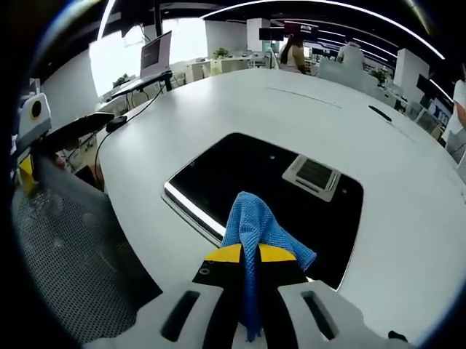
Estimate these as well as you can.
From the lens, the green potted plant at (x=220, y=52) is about 334.5 cm away.
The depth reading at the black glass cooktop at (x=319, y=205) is 15.2 cm.
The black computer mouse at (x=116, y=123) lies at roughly 38.9 cm from the camera.
